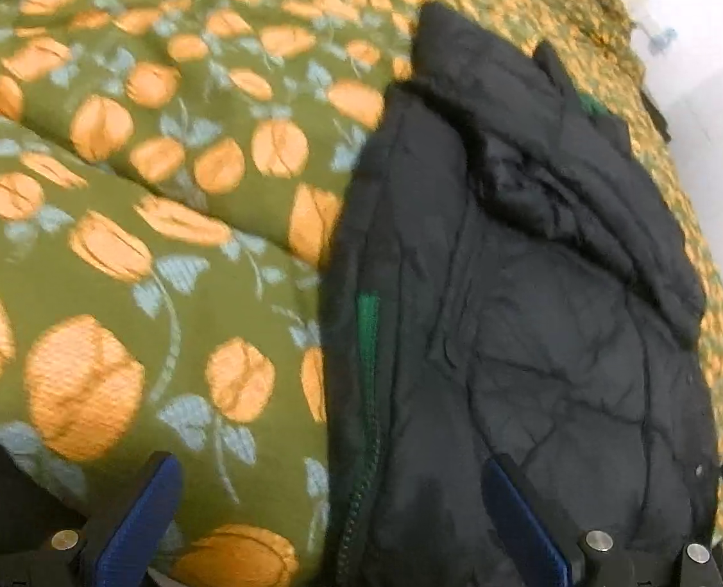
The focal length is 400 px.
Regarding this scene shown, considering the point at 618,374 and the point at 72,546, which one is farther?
the point at 618,374

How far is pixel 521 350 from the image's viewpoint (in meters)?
0.20

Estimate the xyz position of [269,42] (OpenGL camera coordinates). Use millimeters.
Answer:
(-63, 193, -249)

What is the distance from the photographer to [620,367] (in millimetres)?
242

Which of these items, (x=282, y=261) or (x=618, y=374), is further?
(x=618, y=374)

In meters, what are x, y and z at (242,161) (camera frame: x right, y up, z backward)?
(-0.062, 0.073, -0.199)

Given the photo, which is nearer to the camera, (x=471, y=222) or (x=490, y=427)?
(x=490, y=427)

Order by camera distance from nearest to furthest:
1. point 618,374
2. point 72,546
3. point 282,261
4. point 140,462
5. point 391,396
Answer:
point 72,546, point 140,462, point 391,396, point 282,261, point 618,374

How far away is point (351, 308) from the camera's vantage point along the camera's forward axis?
0.555 ft

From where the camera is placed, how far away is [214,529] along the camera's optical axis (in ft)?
0.37

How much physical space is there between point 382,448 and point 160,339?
91 mm

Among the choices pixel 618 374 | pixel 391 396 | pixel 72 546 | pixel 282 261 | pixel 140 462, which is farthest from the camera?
pixel 618 374

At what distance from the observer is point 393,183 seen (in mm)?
207

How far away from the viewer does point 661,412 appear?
260 mm

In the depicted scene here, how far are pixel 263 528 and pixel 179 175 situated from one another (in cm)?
17.4

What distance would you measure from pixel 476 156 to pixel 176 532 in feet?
0.89

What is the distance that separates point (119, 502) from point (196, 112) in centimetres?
20.6

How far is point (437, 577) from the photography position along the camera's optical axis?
0.418ft

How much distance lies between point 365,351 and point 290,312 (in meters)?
0.04

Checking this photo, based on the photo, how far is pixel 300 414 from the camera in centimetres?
15.2

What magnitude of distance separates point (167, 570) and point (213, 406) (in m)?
0.07

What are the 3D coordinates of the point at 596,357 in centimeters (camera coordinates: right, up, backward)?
(15.8, -3.7, -22.7)

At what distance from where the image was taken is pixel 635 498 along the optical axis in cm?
20.4
